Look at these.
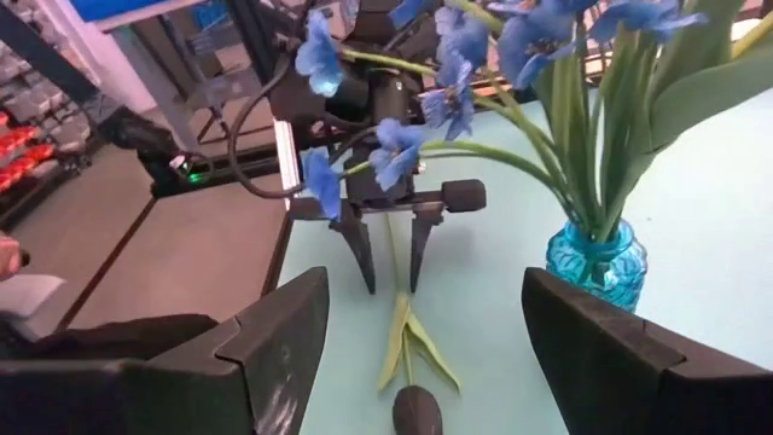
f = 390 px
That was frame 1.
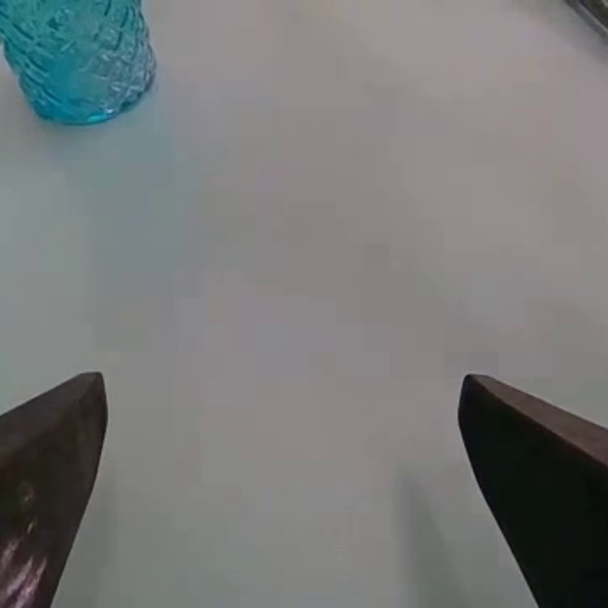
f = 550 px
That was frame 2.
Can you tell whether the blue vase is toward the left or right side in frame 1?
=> right
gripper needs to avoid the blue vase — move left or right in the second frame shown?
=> right
